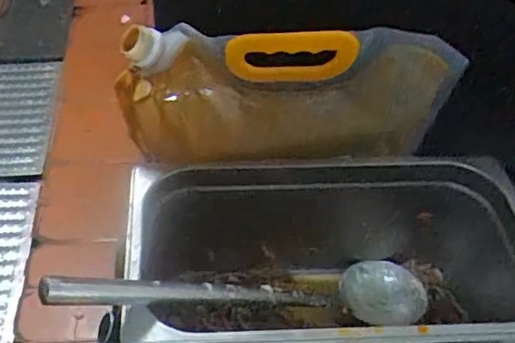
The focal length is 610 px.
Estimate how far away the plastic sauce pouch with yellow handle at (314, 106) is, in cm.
51.9
